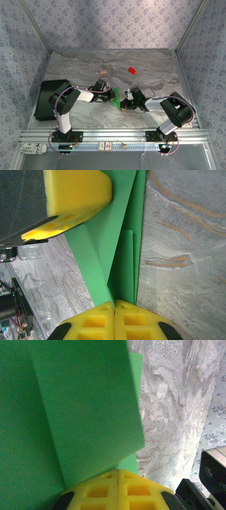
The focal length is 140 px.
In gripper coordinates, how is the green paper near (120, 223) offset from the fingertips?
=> Should be 0.1 inches right, 2.1 inches up and 0.6 inches forward.
